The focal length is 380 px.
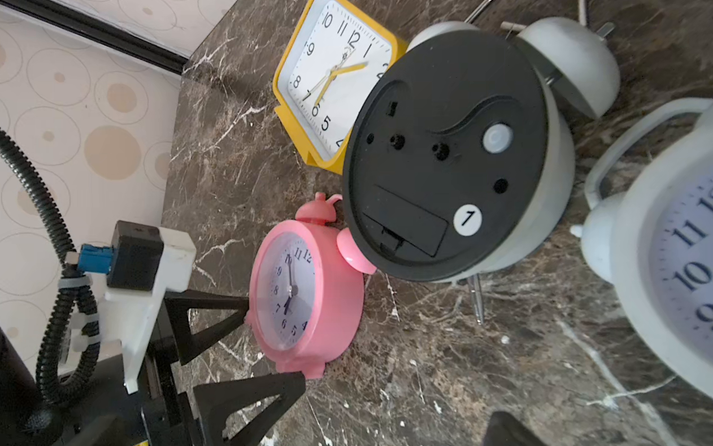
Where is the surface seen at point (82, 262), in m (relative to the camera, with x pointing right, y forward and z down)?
(-0.136, 0.171, 0.018)

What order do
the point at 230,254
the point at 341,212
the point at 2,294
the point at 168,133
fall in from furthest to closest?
the point at 168,133 > the point at 2,294 > the point at 230,254 > the point at 341,212

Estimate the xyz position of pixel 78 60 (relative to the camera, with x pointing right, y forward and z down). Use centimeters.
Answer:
(-55.0, 67.6, -30.0)

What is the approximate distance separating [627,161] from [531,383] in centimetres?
10.5

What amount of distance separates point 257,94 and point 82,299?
349 mm

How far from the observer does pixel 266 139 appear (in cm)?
43.5

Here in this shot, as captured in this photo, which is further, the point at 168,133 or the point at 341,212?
the point at 168,133

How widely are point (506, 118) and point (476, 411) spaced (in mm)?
142

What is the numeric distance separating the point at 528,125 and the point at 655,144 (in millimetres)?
61

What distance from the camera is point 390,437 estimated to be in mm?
252

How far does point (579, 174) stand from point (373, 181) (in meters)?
0.099

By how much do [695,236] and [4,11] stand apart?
94.5cm

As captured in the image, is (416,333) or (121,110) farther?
(121,110)

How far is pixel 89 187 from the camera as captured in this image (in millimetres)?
678

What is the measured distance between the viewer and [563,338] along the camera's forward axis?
192 mm

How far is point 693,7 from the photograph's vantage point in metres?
0.178

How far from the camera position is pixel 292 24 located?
43.2cm

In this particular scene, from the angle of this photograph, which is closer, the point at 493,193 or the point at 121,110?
the point at 493,193

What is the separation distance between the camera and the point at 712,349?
0.132 meters

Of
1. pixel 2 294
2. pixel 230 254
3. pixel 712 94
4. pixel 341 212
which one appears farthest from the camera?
pixel 2 294

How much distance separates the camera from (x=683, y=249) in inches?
5.61

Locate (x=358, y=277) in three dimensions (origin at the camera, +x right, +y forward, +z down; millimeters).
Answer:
(0, 287, 37)

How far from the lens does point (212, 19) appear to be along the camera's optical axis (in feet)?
2.253
